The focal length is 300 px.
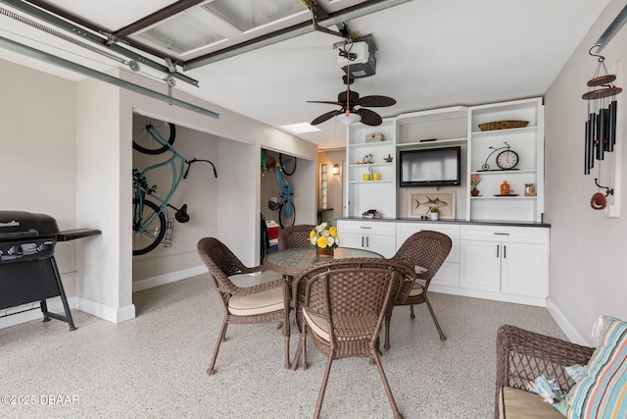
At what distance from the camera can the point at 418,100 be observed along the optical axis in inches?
161

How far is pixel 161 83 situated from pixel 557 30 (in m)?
3.92

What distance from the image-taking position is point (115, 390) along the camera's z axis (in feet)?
6.61

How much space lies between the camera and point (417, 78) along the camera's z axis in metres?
3.32

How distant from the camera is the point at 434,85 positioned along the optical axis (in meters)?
3.55

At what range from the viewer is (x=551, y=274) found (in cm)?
348

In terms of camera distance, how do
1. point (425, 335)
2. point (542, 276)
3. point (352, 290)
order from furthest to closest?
point (542, 276) → point (425, 335) → point (352, 290)

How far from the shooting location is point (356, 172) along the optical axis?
524cm

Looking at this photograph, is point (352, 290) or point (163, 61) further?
point (163, 61)

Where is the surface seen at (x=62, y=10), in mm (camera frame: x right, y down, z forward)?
(-1799, -1424, 2139)

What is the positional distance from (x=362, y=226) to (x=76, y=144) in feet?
12.6

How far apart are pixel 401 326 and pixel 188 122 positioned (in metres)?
3.50

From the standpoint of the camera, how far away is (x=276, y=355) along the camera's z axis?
8.06 feet

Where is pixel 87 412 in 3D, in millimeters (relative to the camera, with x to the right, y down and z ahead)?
(-1367, 1228, 1809)

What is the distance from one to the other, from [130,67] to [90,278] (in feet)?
7.71

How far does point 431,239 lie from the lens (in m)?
3.00

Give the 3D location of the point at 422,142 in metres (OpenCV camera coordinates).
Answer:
(1.65, -1.01, 4.52)

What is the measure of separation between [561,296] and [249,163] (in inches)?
175

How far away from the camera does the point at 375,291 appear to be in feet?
5.68

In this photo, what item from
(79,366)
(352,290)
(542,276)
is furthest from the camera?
(542,276)

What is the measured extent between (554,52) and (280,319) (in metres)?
3.39

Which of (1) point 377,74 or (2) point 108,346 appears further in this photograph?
(1) point 377,74

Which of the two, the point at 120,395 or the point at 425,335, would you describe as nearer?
the point at 120,395
